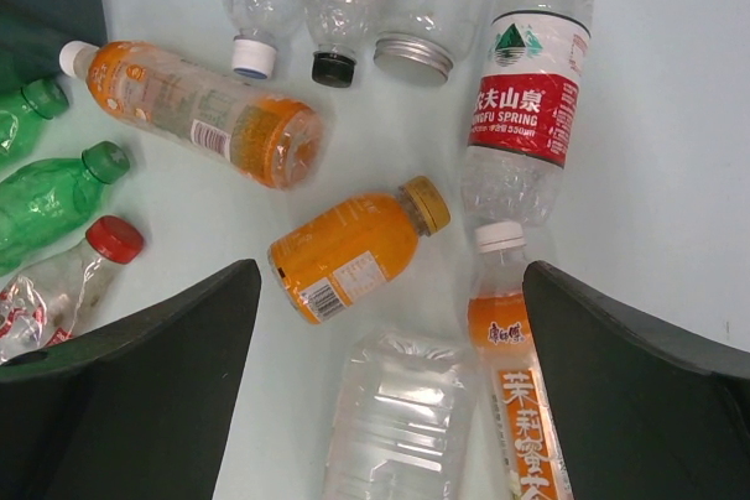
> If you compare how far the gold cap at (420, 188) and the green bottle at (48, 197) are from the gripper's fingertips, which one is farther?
green bottle
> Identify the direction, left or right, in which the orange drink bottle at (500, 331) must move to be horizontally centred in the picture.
left
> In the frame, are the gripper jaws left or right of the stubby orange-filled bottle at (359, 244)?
right
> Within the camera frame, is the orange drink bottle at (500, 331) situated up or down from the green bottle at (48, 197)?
down
